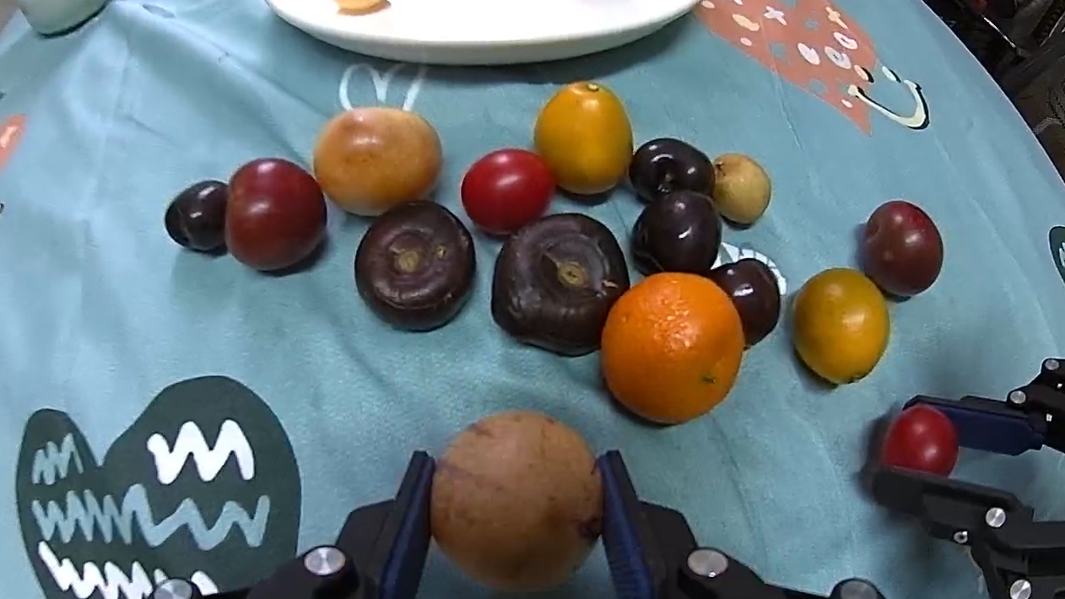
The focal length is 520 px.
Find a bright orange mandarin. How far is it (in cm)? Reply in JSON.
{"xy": [671, 347], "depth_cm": 13.3}
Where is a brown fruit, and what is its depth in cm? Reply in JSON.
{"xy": [516, 499], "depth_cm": 9.9}
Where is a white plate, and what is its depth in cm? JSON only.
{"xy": [460, 0], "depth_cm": 23.4}
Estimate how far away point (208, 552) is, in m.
0.131
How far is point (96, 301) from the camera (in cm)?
16.4
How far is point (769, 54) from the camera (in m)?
0.237
